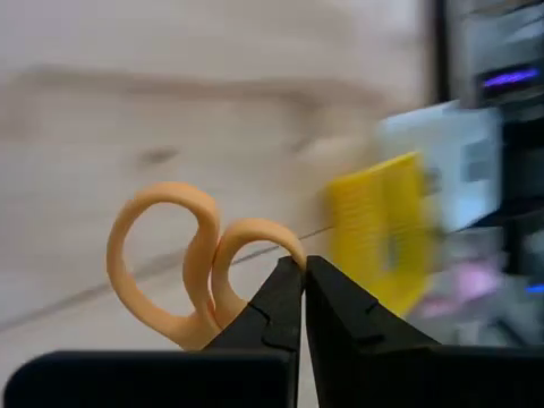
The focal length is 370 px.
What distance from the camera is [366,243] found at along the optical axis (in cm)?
34.8

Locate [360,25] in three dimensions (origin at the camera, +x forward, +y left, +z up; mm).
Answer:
(393, -95, 190)

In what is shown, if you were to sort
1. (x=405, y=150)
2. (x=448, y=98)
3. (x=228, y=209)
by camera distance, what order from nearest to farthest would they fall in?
(x=228, y=209), (x=405, y=150), (x=448, y=98)

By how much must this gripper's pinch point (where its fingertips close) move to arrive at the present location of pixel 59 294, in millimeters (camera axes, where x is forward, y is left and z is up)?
(73, 116, -26)

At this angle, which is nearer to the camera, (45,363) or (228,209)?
(45,363)

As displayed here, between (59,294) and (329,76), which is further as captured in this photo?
(329,76)

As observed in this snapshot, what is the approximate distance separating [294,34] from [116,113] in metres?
0.179

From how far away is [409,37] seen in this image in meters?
0.483

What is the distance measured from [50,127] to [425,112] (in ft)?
1.196

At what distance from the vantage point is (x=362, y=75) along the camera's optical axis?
0.395 meters

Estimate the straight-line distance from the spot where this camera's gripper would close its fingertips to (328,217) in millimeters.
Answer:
251

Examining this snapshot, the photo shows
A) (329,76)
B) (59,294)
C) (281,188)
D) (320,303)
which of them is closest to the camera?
(320,303)

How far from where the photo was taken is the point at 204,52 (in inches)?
9.61

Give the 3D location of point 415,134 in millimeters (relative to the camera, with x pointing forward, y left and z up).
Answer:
(401, -155, 75)

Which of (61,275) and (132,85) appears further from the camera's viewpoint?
(132,85)

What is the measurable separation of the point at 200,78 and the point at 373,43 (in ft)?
0.831

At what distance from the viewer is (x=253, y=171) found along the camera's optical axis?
11.03 inches

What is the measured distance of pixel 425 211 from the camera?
1.309 feet

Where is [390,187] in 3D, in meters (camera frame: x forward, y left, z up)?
(0.402, -0.129, 0.018)

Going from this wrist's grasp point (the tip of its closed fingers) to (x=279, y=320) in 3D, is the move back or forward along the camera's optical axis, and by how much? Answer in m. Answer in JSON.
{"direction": "back", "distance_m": 0.042}

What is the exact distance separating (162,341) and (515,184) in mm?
517

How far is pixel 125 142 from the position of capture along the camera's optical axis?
206 mm

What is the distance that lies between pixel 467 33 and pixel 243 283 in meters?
0.592

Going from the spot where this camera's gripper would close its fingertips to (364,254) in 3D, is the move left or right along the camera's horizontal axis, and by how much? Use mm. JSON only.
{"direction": "right", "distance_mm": 80}

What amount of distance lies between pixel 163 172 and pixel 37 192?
0.229ft

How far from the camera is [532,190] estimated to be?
507 millimetres

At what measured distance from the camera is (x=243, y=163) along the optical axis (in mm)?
273
